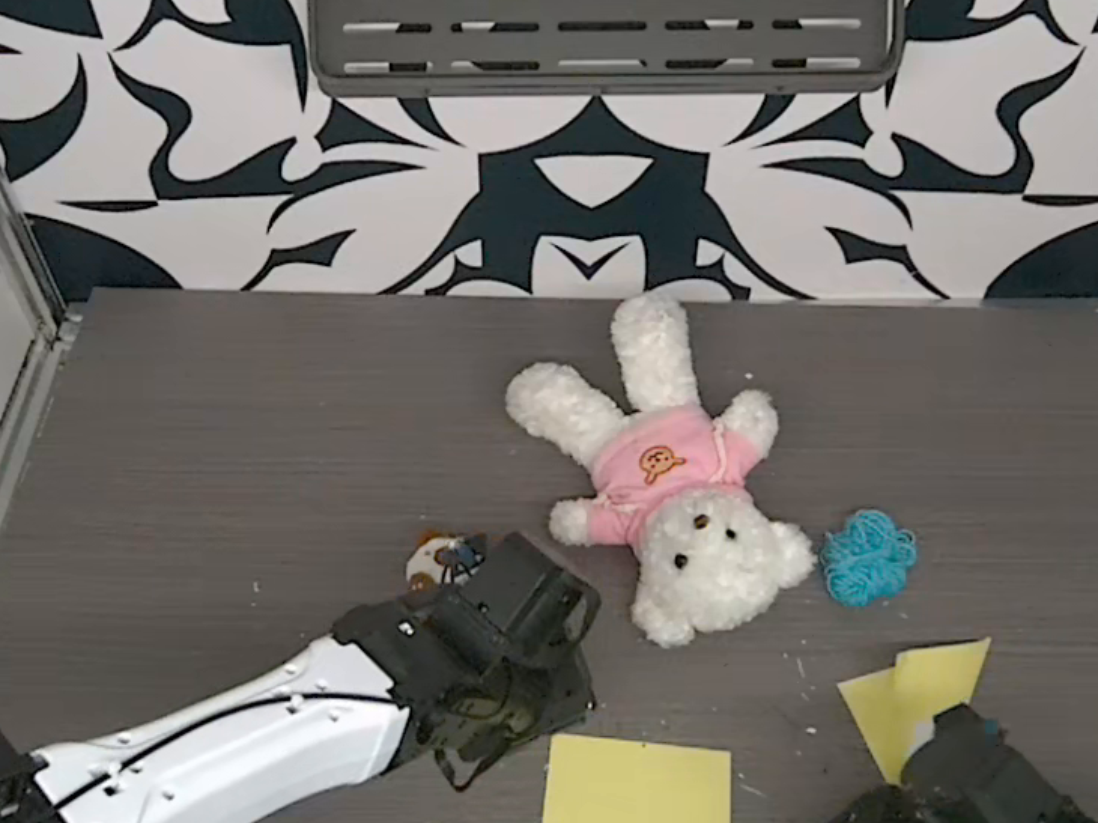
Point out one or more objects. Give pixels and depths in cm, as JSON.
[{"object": "grey perforated metal shelf", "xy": [510, 11], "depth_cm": 96.8}, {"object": "teal yarn bundle", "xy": [868, 563], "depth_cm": 100.0}]
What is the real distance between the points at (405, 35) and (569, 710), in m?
0.614
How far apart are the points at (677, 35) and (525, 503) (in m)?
0.435
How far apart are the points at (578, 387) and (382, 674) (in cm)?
51.5
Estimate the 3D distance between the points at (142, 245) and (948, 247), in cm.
85.4
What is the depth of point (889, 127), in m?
1.107
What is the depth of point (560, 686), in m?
0.754
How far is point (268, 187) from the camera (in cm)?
114.1
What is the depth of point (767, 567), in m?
0.942
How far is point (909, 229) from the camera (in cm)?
120.0
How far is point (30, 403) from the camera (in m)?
1.202
